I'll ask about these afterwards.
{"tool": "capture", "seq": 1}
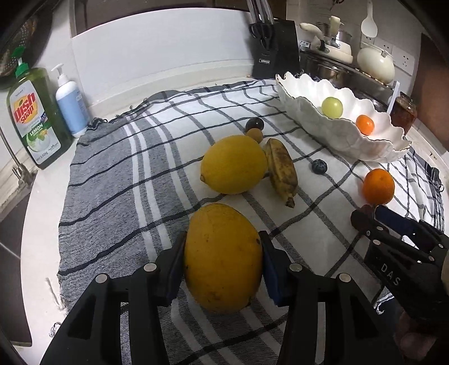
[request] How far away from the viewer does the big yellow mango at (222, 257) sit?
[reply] approximately 3.3 inches
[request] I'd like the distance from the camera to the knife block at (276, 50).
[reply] approximately 14.0 inches
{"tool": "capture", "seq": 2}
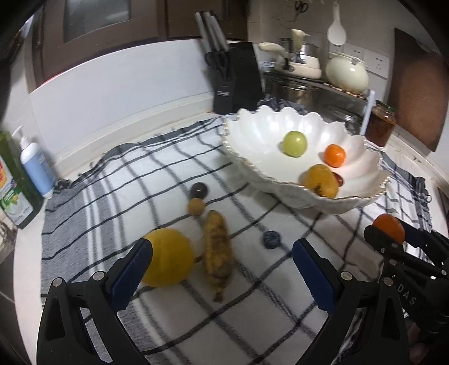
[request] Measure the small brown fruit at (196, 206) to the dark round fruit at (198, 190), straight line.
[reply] approximately 1.0 inches
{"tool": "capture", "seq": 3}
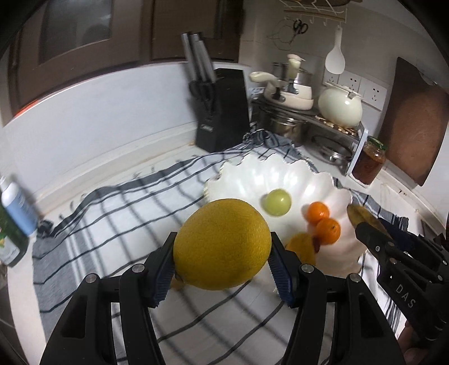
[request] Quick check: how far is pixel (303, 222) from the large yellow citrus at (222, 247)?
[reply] approximately 10.6 inches
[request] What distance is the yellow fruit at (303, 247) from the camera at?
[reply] approximately 8.5 inches
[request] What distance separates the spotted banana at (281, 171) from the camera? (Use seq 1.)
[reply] approximately 6.3 inches
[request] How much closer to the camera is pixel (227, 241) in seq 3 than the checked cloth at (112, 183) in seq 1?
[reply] 4.2 inches
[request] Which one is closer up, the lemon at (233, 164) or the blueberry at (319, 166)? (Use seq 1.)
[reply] the lemon
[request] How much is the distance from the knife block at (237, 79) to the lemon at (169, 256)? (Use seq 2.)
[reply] approximately 17.9 inches
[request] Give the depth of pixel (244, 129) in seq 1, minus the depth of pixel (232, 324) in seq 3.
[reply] 3.2 inches
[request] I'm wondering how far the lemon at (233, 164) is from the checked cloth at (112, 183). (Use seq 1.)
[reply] approximately 6.1 inches
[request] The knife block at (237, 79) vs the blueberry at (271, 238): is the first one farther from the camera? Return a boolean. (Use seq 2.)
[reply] true
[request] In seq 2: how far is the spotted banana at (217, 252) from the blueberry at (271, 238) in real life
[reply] approximately 2.5 inches
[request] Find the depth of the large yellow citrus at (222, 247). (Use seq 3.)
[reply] approximately 3.1 inches
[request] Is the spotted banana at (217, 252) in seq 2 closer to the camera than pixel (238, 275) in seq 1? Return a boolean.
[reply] false
